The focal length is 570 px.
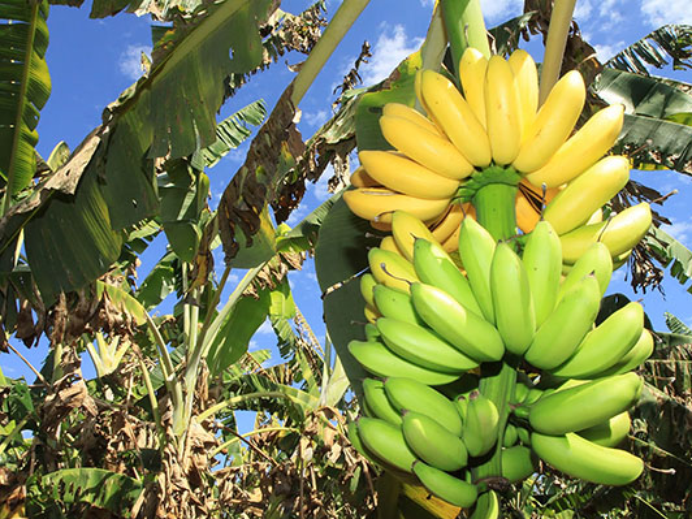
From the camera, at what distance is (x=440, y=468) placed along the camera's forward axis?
0.91m

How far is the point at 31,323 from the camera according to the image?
2365 millimetres

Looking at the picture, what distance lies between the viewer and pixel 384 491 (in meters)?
1.40

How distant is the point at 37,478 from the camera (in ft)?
12.2

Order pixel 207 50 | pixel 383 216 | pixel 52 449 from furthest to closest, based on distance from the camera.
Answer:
pixel 52 449
pixel 207 50
pixel 383 216

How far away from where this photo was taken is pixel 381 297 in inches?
41.1

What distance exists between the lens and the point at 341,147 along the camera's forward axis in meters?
2.02

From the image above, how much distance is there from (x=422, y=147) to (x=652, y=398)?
3.40 metres

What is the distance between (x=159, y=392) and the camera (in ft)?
18.3

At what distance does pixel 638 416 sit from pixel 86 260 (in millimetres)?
4282

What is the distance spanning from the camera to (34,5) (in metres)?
2.37

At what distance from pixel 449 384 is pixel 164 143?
1.26 m

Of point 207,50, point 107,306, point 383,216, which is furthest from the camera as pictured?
point 107,306

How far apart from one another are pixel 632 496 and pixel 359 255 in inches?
172

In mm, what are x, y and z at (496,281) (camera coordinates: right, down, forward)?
(234, 34, 895)

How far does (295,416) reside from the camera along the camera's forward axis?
14.8ft

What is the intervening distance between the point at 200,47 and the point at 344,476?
108 inches

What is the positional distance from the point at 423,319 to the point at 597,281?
277mm

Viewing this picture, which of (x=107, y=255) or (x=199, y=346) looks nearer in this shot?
(x=107, y=255)

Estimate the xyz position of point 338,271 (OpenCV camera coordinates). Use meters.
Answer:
(-0.02, 0.04, 1.75)

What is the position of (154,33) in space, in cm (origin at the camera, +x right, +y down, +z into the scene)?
(-70, -83, 209)

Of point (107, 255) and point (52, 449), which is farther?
point (52, 449)

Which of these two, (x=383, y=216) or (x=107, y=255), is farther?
(x=107, y=255)
